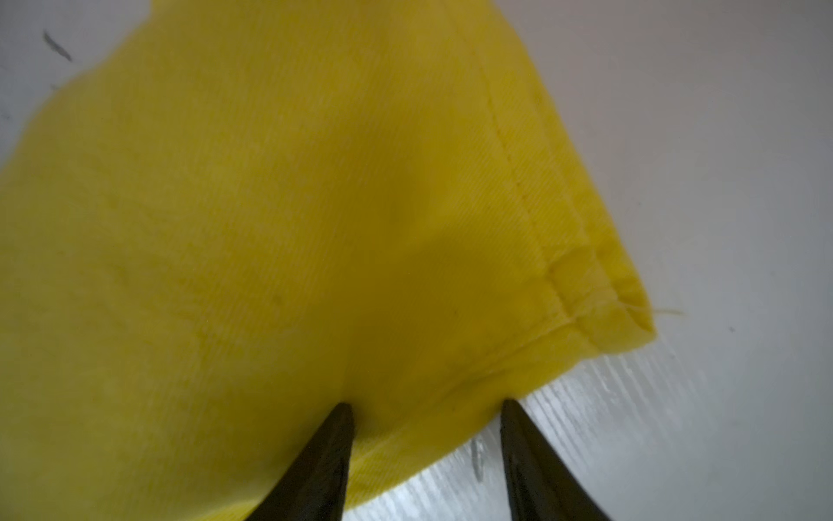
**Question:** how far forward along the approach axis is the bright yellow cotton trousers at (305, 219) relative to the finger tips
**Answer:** 2.2 centimeters

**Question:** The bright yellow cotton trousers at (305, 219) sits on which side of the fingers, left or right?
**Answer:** Left

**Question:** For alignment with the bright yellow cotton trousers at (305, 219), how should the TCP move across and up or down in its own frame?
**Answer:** 3.6 centimeters left / 5.7 centimeters up

